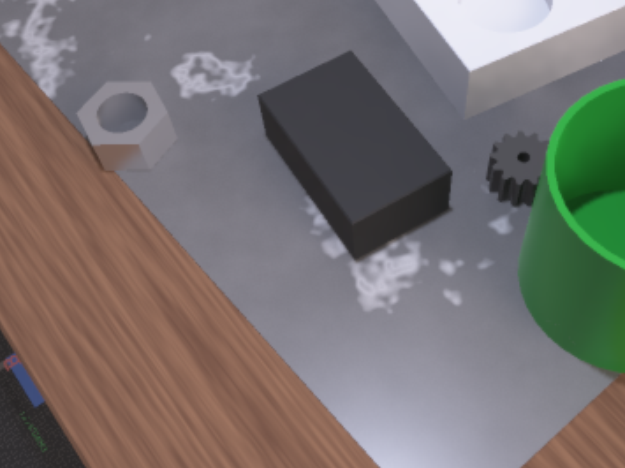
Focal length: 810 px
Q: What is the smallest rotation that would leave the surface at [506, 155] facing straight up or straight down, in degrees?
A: 2°.
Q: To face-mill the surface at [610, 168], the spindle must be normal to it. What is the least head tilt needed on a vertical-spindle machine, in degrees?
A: 90°.
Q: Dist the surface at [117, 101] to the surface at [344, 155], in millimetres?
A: 123 mm.
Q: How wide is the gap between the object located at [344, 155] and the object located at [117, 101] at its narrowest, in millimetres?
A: 44 mm.
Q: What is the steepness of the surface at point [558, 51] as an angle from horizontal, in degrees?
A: 90°.
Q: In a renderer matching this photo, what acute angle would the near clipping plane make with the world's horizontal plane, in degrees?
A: 32°.
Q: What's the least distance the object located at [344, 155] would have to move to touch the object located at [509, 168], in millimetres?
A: 22 mm.
